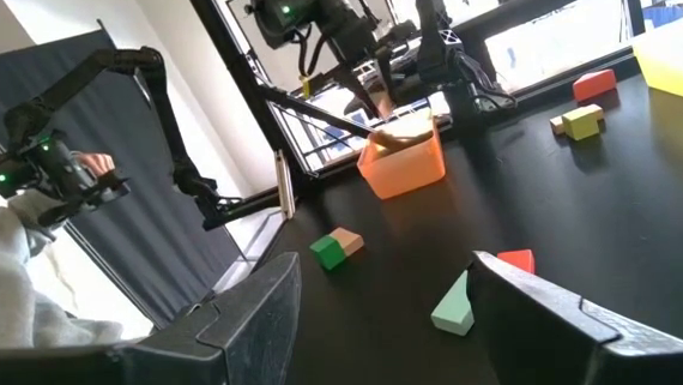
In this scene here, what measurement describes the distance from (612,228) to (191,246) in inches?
101.71

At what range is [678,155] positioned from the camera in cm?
38.6

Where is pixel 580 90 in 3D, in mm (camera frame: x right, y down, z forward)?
(373, -159, 599)

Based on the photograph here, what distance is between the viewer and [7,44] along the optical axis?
202.4 cm

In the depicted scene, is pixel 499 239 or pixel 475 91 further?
pixel 475 91

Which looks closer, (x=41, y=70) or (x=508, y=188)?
(x=508, y=188)

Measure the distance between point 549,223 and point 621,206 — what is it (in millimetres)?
64

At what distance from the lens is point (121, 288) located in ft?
6.949

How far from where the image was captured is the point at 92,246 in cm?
203.5

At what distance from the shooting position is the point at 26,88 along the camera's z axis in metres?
1.925

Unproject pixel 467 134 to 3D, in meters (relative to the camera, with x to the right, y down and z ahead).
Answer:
(0.231, -0.105, 0.710)

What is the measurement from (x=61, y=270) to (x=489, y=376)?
2214 mm

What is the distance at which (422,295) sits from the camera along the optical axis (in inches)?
14.86

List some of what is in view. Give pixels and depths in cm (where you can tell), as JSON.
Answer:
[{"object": "mint wedge", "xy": [452, 306], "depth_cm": 32.3}, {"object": "red block", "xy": [514, 259]}]

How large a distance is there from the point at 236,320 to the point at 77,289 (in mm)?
2327

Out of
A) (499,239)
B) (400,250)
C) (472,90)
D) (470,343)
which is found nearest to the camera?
(470,343)

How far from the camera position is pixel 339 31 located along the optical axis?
1.719 feet

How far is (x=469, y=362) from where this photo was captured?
287 mm
